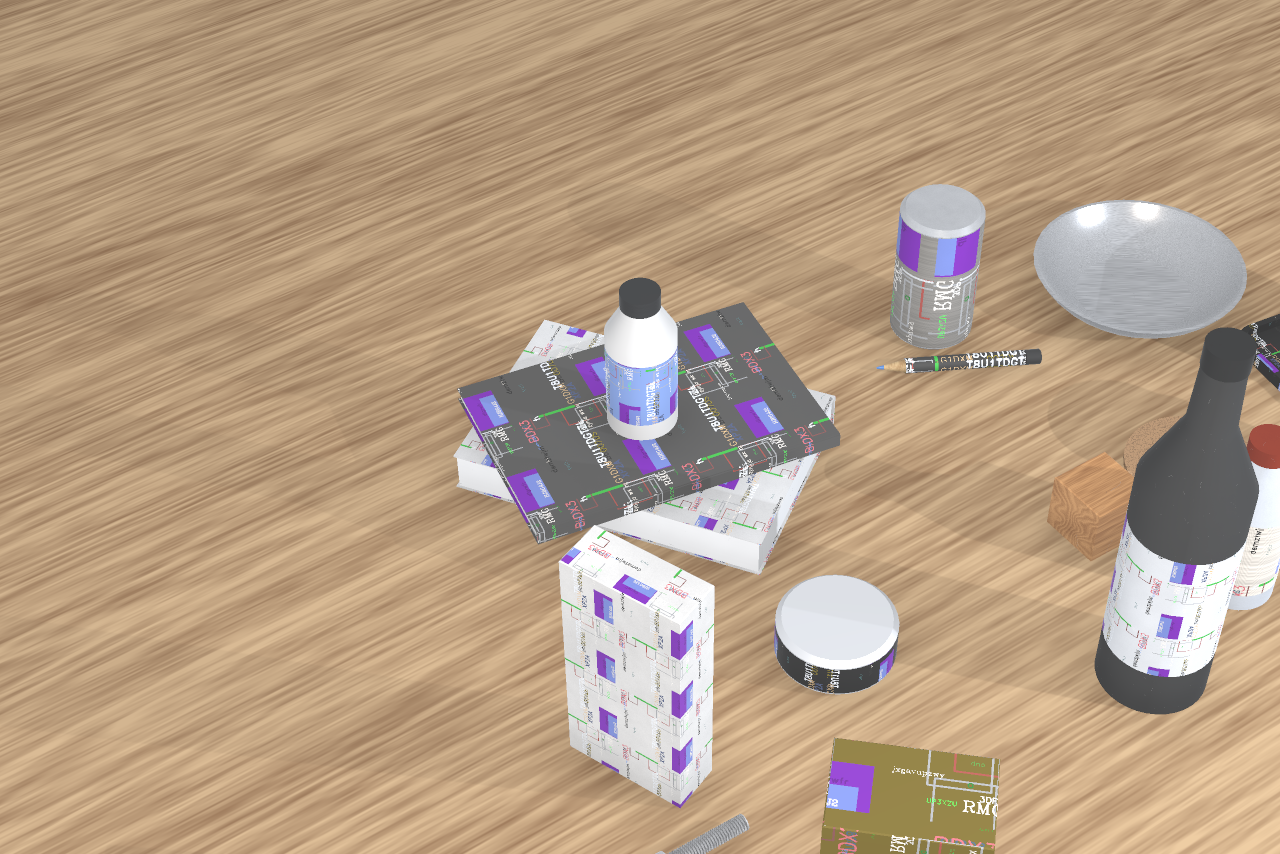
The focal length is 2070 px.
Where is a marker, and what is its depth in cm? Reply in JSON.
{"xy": [965, 361], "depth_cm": 163.6}
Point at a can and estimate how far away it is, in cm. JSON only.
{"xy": [836, 634], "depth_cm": 140.4}
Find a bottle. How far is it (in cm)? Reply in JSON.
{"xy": [641, 363], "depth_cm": 147.5}
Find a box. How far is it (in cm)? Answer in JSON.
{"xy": [638, 664], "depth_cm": 127.1}
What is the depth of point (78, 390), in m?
1.643
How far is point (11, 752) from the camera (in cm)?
138.6
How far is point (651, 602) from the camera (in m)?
1.229
